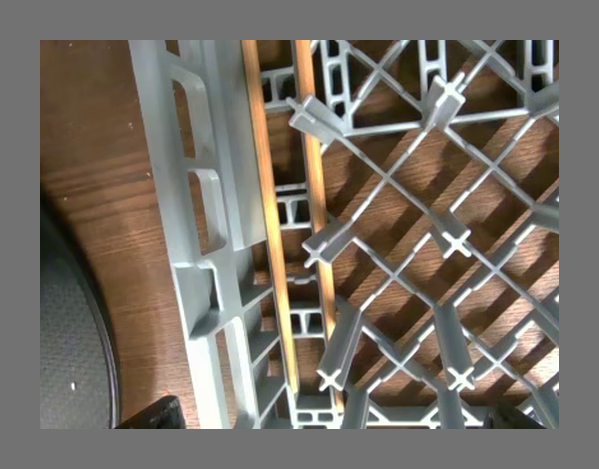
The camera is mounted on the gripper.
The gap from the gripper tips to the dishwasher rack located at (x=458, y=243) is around three inches.
